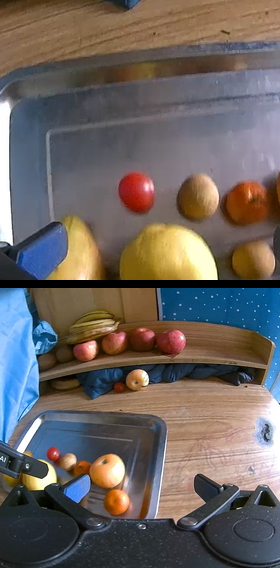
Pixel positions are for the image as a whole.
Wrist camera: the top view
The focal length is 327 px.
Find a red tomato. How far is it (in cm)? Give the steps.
Pixel: (136, 192)
Edges: (136, 171), (136, 213)
Apparent size = 213 - 171 = 42 px
Real size ≈ 2.8 cm
Distance = focal length × real size / apparent size = 327 × 2.8 / 42 = 21.8 cm
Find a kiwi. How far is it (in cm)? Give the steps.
Pixel: (197, 197)
Edges: (198, 174), (198, 221)
Apparent size = 221 - 174 = 47 px
Real size ≈ 3.1 cm
Distance = focal length × real size / apparent size = 327 × 3.1 / 47 = 21.6 cm
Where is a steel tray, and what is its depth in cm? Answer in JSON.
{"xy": [23, 106], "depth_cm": 23.8}
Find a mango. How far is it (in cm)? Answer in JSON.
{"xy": [84, 264], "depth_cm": 17.1}
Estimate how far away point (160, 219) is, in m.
0.222
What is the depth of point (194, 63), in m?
0.248
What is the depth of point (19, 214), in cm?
21.5
